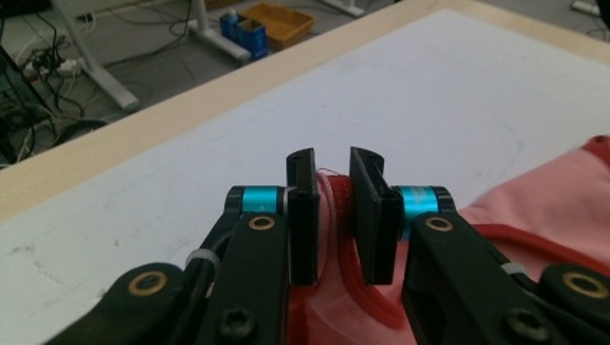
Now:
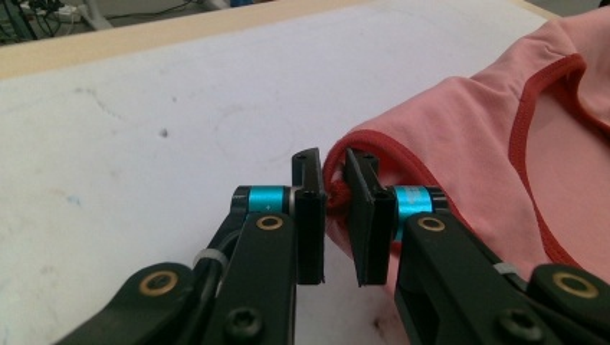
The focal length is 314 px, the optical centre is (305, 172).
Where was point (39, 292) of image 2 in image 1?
out of view
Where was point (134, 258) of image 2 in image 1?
out of view
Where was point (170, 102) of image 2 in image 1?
[112, 248]
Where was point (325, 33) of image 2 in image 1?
[285, 114]
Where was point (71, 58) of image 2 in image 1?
[13, 204]
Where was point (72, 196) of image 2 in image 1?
out of view
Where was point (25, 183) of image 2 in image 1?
out of view
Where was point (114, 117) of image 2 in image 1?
[51, 281]
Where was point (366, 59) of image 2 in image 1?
[328, 142]
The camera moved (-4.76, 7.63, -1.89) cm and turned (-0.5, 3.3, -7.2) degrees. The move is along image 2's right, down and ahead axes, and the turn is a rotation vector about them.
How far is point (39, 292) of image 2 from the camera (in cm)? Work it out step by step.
In image 1: out of view, so can't triangulate
Depth by eye ≈ 12.4 cm
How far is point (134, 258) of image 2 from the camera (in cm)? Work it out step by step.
In image 1: out of view, so can't triangulate
Depth by eye ≈ 13.8 cm
